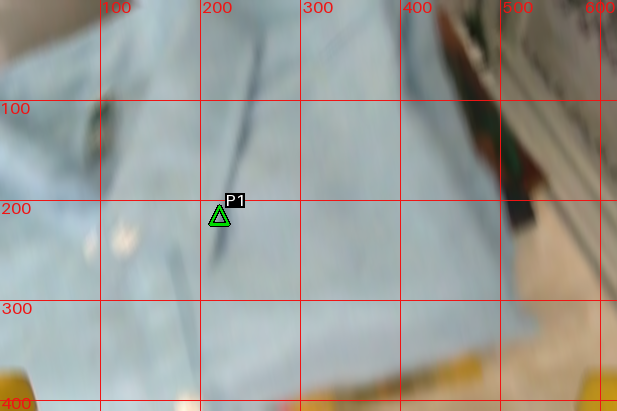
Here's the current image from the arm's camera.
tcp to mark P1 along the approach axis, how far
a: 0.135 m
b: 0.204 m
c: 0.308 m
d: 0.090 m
a: 0.135 m
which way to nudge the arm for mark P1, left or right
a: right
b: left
b: left
